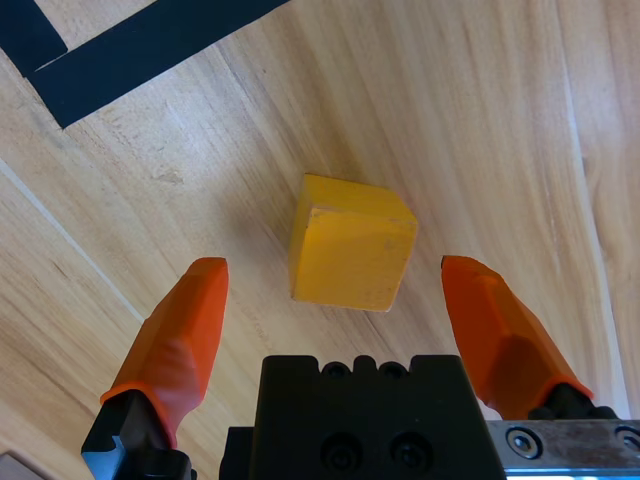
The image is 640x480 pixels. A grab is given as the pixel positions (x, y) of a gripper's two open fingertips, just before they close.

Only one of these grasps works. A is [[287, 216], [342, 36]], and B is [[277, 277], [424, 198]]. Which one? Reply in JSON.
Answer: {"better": "B", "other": "finger_hits_object"}

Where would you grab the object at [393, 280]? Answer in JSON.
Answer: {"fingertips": [[296, 305], [398, 143]]}

